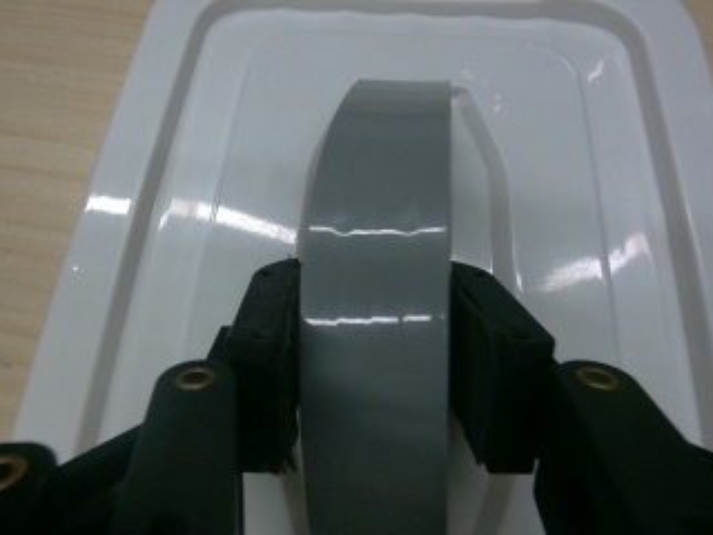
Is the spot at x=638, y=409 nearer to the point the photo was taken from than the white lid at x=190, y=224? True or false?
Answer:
true
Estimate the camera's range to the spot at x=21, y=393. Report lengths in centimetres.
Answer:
11.8cm
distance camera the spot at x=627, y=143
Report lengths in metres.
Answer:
0.147m
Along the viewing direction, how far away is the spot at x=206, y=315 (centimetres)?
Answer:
12.7cm
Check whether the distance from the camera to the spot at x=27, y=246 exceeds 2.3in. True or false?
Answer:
true
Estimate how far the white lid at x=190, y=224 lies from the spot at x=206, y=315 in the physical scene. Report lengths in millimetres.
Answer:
28mm
